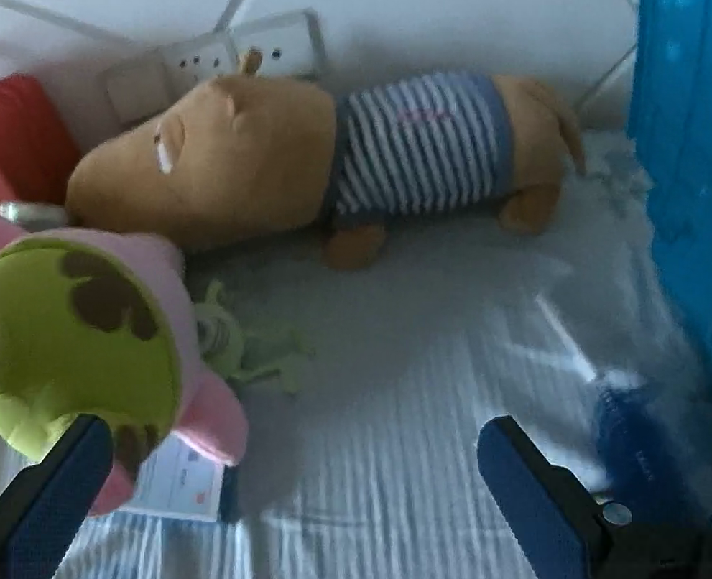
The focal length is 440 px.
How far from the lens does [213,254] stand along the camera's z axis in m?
0.42

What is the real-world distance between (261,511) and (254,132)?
26.8 cm

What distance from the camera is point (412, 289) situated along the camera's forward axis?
363 mm

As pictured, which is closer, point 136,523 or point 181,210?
point 136,523

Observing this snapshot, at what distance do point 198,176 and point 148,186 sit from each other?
50 millimetres

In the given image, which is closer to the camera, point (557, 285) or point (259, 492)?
point (259, 492)

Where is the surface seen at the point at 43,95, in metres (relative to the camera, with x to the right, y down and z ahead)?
(-0.343, -0.222, 0.373)

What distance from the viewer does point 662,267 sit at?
319 mm

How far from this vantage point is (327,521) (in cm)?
25.3

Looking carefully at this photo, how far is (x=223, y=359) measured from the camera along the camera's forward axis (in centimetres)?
31.8

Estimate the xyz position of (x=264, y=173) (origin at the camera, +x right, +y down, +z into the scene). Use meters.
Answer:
(-0.068, -0.088, 0.322)

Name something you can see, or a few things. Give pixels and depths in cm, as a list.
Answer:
- brown plush (233,156): 31.2 cm
- bench (377,516): 25.2 cm
- printed card (182,480): 26.0 cm

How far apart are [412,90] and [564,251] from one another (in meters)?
0.19

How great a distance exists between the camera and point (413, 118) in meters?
0.33

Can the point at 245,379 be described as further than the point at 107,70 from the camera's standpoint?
No

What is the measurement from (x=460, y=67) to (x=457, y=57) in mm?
13

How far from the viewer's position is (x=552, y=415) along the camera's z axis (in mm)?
276

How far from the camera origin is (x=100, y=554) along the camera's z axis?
23.8 centimetres
